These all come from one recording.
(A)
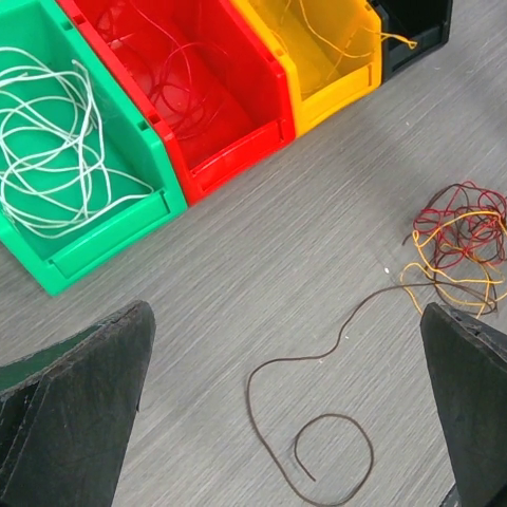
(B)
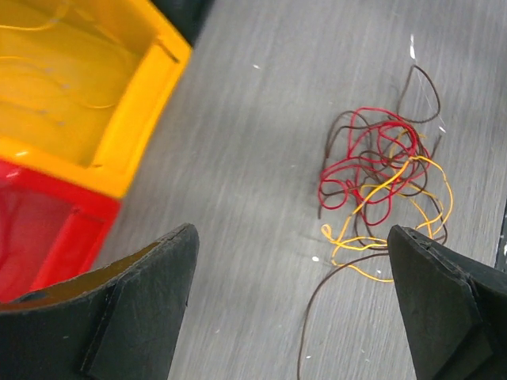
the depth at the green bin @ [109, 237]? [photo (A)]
Approximately 33.5cm.
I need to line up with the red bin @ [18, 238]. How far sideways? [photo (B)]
Left by 19.2cm.
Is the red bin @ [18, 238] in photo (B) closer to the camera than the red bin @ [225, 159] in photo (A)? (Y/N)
Y.
